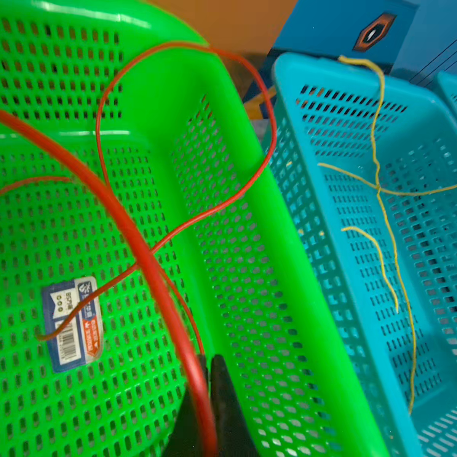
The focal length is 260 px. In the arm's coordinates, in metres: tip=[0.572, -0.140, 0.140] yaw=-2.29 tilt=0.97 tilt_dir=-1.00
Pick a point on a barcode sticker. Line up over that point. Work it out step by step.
Barcode sticker: at (70, 345)
Going straight down, the gripper lands at: (211, 369)
Error right in the picture ~ -0.060 m
Error up in the picture ~ 0.010 m
Picture right, in the arm's axes = (cos(yaw), sin(yaw)) = (cos(-2.29), sin(-2.29)) = (-0.659, -0.752)
Picture up, in the arm's axes = (-sin(yaw), cos(yaw)) = (0.752, -0.659)
Move = error right * picture right + error up * picture up = -0.060 * (-0.659, -0.752) + 0.010 * (0.752, -0.659) = (0.047, 0.039) m
Target = tip + move = (0.572, -0.140) + (0.047, 0.039) = (0.619, -0.101) m
Distance to move = sqrt(0.047**2 + 0.039**2) = 0.061 m
Lined up before moving (within 0.02 m)? 0.061 >= 0.02, so no
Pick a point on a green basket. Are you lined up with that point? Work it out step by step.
Green basket: at (249, 158)
Going straight down, the gripper lands at: (211, 369)
Error right in the picture ~ 0.034 m
Error up in the picture ~ 0.116 m
Picture right, in the arm's axes = (cos(yaw), sin(yaw)) = (cos(-2.29), sin(-2.29)) = (-0.659, -0.752)
Picture up, in the arm's axes = (-sin(yaw), cos(yaw)) = (0.752, -0.659)
Move = error right * picture right + error up * picture up = 0.034 * (-0.659, -0.752) + 0.116 * (0.752, -0.659) = (0.065, -0.102) m
Target = tip + move = (0.572, -0.140) + (0.065, -0.102) = (0.637, -0.242) m
Distance to move = sqrt(0.065**2 + (-0.102)**2) = 0.121 m
Lined up (within 0.02 m)? 0.121 >= 0.02, so no
